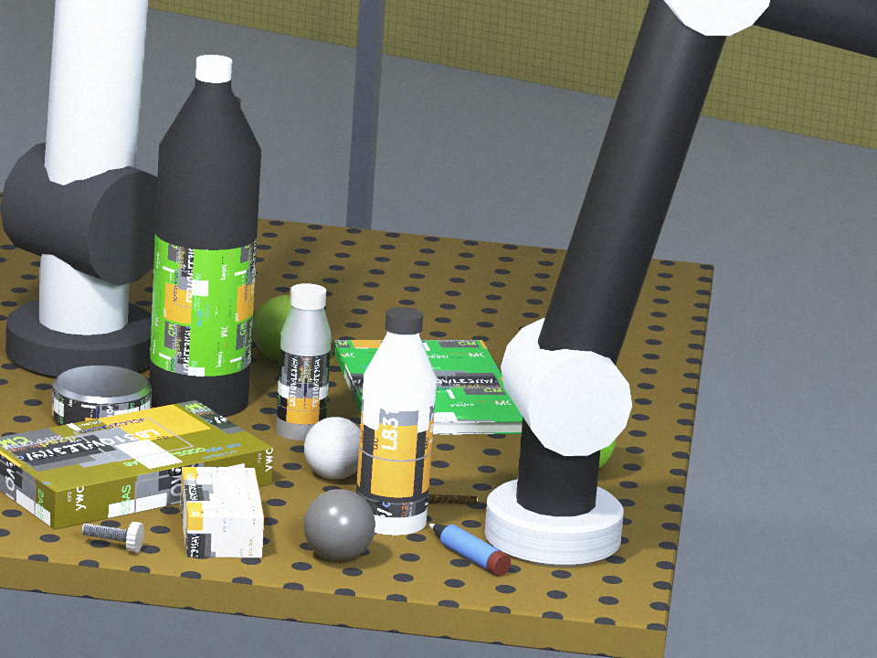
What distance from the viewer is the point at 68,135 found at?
2911mm

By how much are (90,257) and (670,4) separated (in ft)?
2.137

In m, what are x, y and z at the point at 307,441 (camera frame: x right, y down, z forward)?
(-0.109, 0.094, 2.766)

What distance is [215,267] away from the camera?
284.4cm

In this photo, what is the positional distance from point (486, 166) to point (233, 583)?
131.17 inches

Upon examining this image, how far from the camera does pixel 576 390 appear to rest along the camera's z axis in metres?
2.598

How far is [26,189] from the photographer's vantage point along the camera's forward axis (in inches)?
115.95

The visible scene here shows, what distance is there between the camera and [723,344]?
5.071m

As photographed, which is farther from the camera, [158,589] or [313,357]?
[313,357]

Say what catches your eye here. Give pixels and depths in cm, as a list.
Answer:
- bottle (303, 364): 283.4 cm
- can (98, 393): 283.4 cm

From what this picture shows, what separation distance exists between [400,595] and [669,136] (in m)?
0.410

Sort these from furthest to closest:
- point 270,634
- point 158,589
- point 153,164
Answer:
point 153,164, point 270,634, point 158,589

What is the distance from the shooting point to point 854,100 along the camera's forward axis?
612.7 cm

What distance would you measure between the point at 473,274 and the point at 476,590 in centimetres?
76.3

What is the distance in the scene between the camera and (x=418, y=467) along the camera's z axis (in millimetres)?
2668

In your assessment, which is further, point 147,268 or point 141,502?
point 147,268

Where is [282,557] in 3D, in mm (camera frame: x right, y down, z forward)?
(-123, 181, 2622)

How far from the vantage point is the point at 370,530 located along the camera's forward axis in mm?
2605
